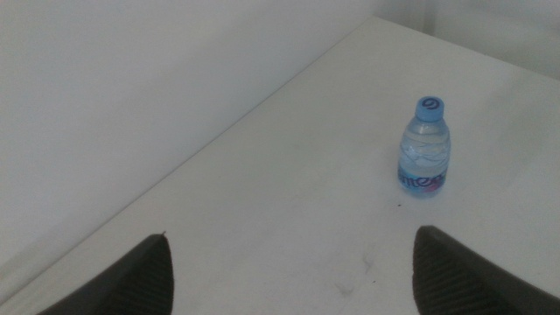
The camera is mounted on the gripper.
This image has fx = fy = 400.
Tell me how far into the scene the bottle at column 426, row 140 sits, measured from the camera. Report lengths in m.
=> 0.485 m.
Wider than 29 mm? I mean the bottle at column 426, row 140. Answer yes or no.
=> Yes.
